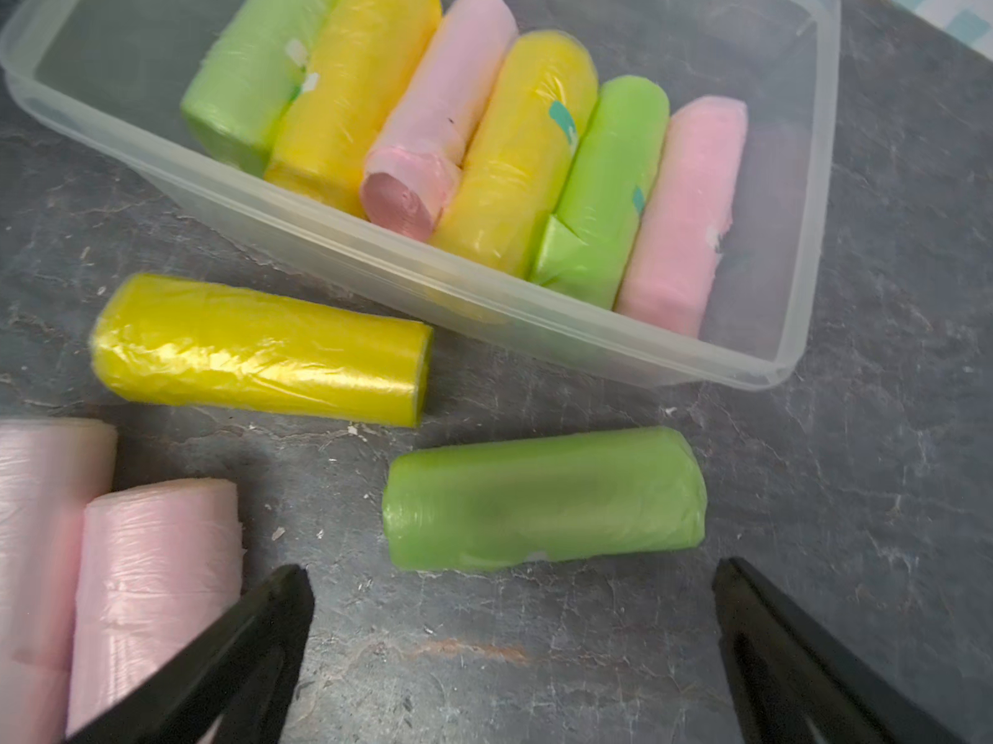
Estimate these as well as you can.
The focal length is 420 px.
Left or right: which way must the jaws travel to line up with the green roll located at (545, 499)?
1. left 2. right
2
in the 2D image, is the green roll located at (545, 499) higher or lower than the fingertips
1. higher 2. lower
1
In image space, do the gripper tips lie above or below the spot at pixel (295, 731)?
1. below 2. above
2
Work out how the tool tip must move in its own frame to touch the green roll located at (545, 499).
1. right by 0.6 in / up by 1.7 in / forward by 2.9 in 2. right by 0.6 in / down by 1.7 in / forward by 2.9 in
2
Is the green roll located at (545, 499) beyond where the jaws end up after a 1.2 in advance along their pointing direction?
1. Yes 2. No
1
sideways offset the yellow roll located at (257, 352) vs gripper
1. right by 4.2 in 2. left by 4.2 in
2
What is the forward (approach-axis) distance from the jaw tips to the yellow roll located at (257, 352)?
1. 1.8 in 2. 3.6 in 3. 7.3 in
2
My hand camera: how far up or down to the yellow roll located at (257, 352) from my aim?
up by 0.5 in
